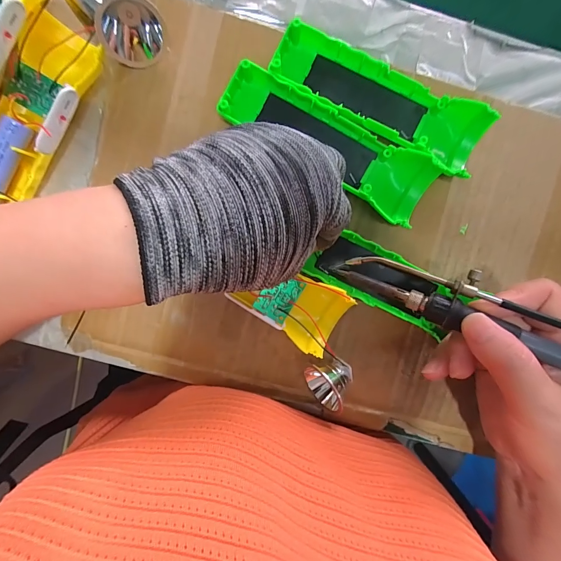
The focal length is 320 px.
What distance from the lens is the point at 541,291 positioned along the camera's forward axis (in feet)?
0.646

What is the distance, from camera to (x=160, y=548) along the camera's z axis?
0.138 meters

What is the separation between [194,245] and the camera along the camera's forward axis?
0.136 metres

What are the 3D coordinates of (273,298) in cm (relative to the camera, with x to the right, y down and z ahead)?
(-0.5, 1.3, 23.1)

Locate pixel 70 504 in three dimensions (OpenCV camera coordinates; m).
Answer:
(-0.093, 0.099, 0.141)

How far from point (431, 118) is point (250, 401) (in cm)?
24.9

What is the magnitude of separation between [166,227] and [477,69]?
282 millimetres

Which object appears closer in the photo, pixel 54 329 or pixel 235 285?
pixel 235 285

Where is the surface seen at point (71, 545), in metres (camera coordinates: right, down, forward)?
(-0.086, 0.108, 0.131)

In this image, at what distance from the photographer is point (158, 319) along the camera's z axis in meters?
0.256

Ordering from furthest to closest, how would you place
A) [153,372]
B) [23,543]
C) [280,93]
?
[153,372] > [280,93] > [23,543]

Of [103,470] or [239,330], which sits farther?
[239,330]

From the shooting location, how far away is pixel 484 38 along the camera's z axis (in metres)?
0.256

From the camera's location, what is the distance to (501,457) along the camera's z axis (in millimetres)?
231

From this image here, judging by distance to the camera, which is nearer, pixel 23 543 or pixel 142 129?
pixel 23 543

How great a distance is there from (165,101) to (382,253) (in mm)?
200

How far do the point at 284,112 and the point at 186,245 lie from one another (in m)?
0.163

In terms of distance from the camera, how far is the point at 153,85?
24.1 centimetres

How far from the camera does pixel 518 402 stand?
0.590ft

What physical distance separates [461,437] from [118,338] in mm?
298

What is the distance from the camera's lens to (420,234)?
260 millimetres

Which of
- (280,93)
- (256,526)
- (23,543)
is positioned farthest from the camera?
(280,93)

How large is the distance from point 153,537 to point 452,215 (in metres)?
0.281
